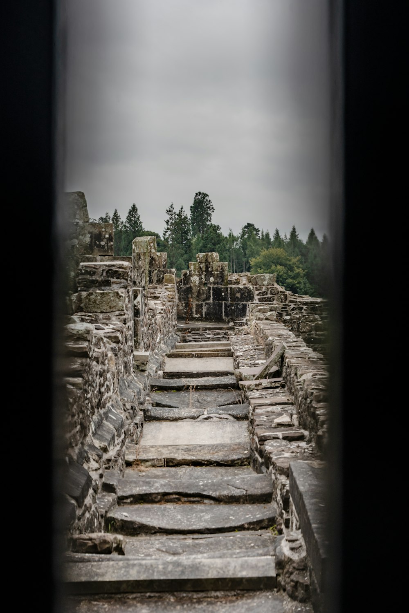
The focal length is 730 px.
In this image, the depth of the stone step at pixel (170, 574) is roughly 3.0 m.
The z-distance from the camera to the worn stone step at pixel (192, 542) is 3.6 m.
A ruler laid along the stone step at pixel (170, 574) would read about 0.9 m.
The distance from the worn stone step at pixel (192, 542) to the stone step at pixel (170, 574) is 0.6 m.
The physical length of the worn stone step at pixel (192, 542) comes to roughly 1.0 m.
